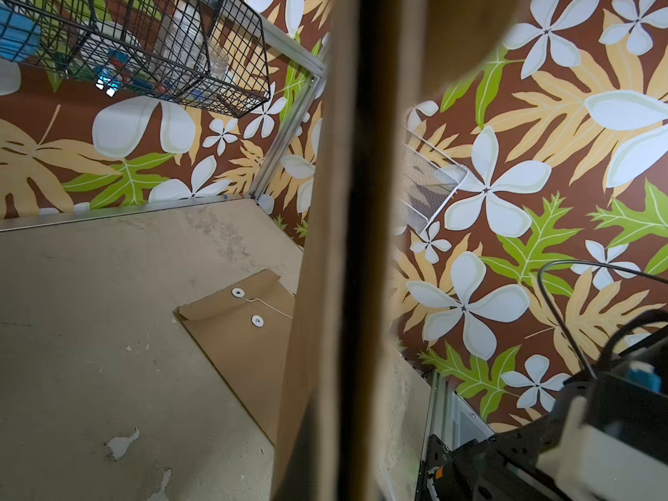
(1) What depth would a depth sensor at the camera report for point (20,50)? Report lengths in millimetres.
Solution: It's roughly 216 mm from the lens.
(2) Find the distance between point (36,289) and the camera. Report lengths in millimetres.
Solution: Estimated at 362 mm.
(3) Check whether point (581,247) lies at a greater depth than point (248,457). Reply YES or NO.
Solution: YES
